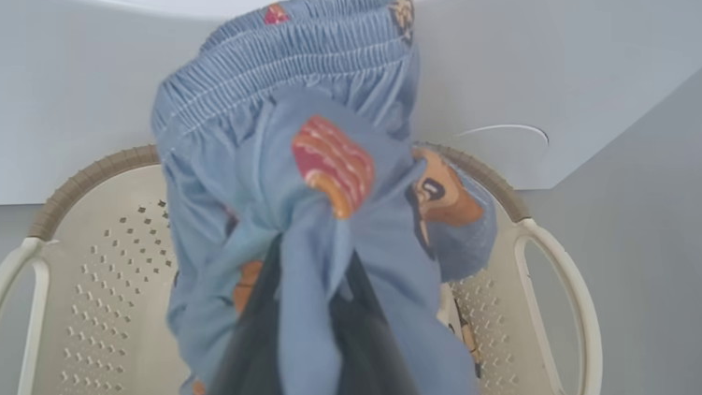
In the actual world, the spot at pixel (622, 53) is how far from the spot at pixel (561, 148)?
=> It comes to 11.5 cm.
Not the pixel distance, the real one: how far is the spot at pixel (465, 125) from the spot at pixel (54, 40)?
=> It comes to 25.0 cm.
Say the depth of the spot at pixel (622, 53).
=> It's 27.1 cm away.
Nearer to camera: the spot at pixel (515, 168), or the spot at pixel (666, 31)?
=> It's the spot at pixel (666, 31).
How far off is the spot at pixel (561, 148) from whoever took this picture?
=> 37.7 cm or so.
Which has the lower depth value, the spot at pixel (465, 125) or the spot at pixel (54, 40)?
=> That would be the spot at pixel (54, 40).
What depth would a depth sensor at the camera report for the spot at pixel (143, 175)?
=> That's 27.0 cm.
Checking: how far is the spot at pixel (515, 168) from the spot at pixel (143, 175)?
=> Somewhere around 29.6 cm.
